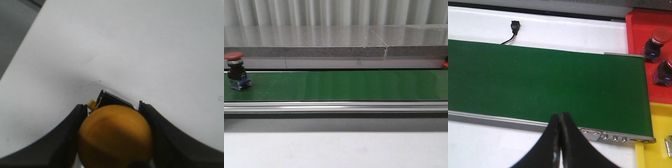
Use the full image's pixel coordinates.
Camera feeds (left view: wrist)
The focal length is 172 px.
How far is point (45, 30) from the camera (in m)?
0.179
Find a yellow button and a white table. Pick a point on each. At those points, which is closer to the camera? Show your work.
Yellow button: pixel (115, 137), depth ≈ 8.6 cm
White table: pixel (140, 49), depth ≈ 19.4 cm
Depths: 8.6 < 19.4
Answer: yellow button
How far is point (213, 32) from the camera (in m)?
0.207
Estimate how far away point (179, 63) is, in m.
0.201
